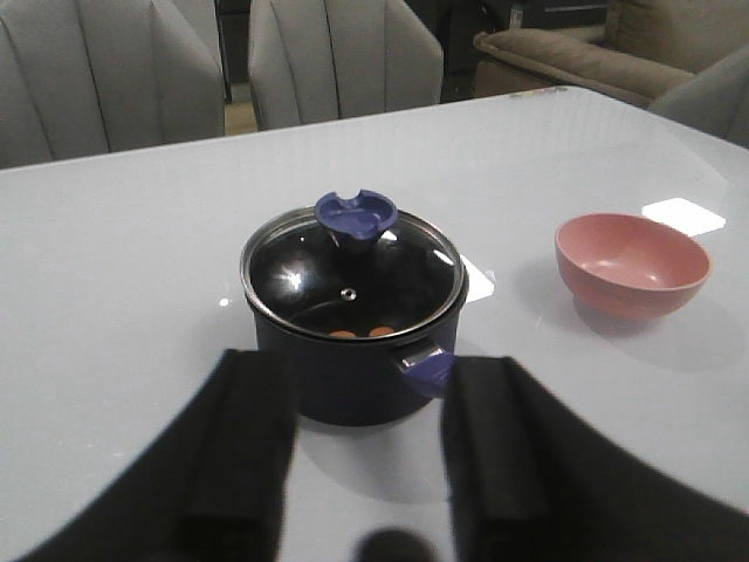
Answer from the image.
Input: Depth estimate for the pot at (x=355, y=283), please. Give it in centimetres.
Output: 41 centimetres
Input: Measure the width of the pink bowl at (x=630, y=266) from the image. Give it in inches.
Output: 5 inches
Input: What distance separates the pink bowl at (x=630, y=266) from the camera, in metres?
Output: 0.58 metres
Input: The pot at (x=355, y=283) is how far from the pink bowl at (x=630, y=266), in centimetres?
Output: 32 centimetres
